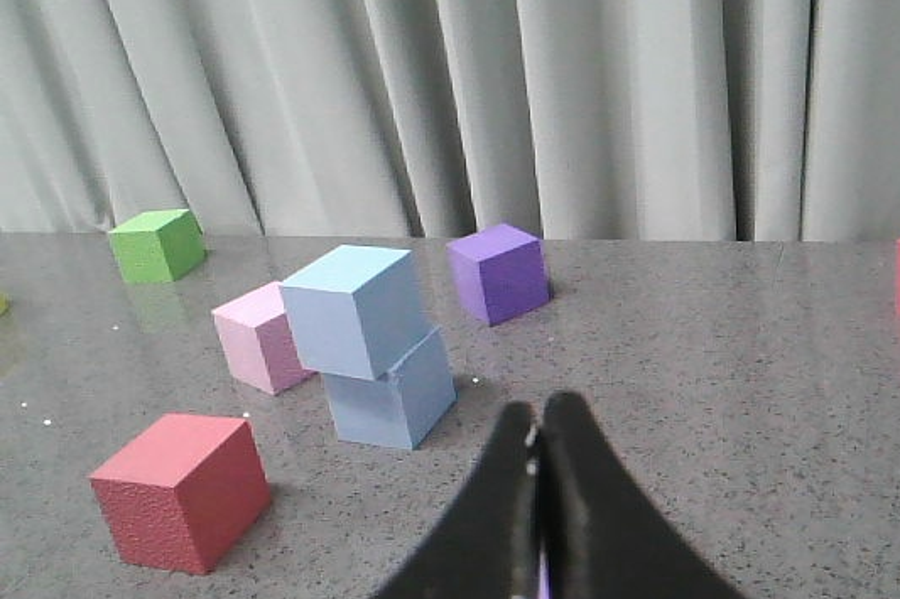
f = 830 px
Q1. Am I right that the small purple cube is wider than 0.1 metres? Return a boolean.
A1. false

